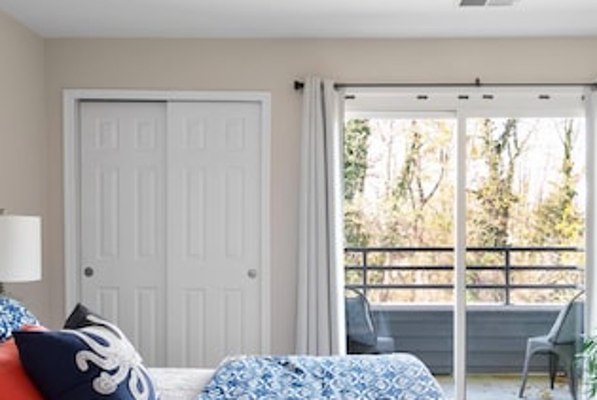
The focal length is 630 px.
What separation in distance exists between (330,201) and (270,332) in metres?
0.96

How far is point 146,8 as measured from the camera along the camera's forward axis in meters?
3.75

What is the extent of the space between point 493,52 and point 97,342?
10.5 feet

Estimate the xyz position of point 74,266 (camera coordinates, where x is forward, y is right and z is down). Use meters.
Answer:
(4.20, -1.45, 0.45)

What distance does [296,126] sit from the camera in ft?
13.7

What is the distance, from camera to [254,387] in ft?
7.45

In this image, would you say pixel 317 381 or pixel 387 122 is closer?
pixel 317 381

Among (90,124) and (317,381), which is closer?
(317,381)

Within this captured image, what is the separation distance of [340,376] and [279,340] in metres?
1.72

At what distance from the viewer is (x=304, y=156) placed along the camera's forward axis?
4096mm

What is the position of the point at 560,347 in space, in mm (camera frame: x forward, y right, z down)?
(4028, 1773, 999)

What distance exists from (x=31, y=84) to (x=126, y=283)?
1.38 metres

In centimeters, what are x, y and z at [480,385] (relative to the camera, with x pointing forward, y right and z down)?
(413, 126, 128)

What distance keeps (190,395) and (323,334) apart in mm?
1766

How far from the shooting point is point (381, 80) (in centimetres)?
416

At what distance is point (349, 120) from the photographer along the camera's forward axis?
168 inches

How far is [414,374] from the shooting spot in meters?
2.42

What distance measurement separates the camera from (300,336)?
398 centimetres

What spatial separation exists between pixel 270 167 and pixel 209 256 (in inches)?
28.0

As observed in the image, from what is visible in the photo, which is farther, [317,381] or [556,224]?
[556,224]

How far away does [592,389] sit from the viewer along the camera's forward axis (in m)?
3.57
